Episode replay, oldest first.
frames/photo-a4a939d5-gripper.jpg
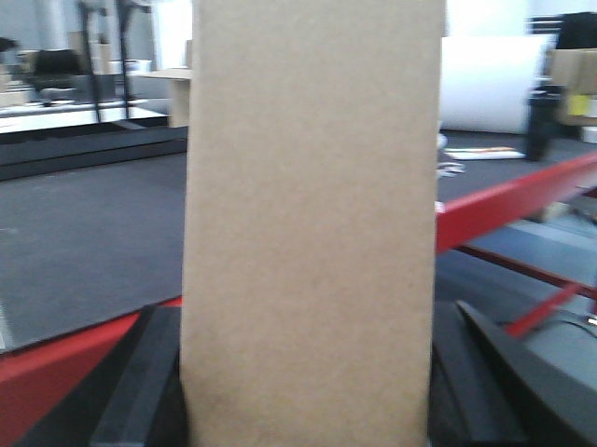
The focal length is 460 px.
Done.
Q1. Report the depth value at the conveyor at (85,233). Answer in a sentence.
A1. From the lens, the conveyor at (85,233) is about 33.9in away.

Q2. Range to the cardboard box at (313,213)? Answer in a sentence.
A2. The range from the camera to the cardboard box at (313,213) is 3.7in.

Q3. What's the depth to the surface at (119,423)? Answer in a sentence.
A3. Along the camera's viewing axis, the surface at (119,423) is 2.7in out.

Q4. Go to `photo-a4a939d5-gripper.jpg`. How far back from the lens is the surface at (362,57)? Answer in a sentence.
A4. The camera sees the surface at (362,57) at a depth of 3.6in.

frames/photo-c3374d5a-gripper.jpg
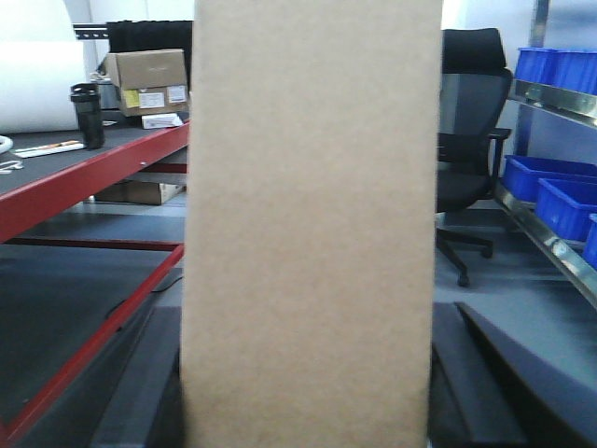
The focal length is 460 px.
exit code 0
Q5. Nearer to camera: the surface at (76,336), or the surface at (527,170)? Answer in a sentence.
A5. Between the surface at (76,336) and the surface at (527,170), the one more in the foreground is the surface at (76,336).

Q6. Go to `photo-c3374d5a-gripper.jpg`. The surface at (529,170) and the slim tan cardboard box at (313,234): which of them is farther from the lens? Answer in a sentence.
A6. Between the surface at (529,170) and the slim tan cardboard box at (313,234), the one lying at greater depth is the surface at (529,170).

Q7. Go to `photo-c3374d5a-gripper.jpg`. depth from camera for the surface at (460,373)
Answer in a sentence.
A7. The distance between the camera and the surface at (460,373) comes out to 3.1in.

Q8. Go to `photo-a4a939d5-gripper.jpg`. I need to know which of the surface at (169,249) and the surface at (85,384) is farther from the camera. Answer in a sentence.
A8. Of the surface at (169,249) and the surface at (85,384), the camera is farther from the surface at (169,249).

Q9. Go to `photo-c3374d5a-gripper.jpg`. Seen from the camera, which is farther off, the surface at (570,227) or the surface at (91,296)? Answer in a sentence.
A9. Between the surface at (570,227) and the surface at (91,296), the more distant from the lens is the surface at (91,296).

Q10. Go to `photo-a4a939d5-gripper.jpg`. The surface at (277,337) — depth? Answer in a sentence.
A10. The z-distance from the camera to the surface at (277,337) is 3.7in.

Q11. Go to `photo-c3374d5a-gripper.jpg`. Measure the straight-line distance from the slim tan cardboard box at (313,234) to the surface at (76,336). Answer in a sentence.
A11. The slim tan cardboard box at (313,234) and the surface at (76,336) sit about 79.7in from each other.

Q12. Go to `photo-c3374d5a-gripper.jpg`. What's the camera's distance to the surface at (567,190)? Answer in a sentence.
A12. The distance between the lens and the surface at (567,190) is 80.5in.

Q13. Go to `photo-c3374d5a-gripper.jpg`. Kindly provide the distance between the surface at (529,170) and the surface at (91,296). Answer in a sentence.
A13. The Euclidean distance from the surface at (529,170) to the surface at (91,296) measures 84.3in.

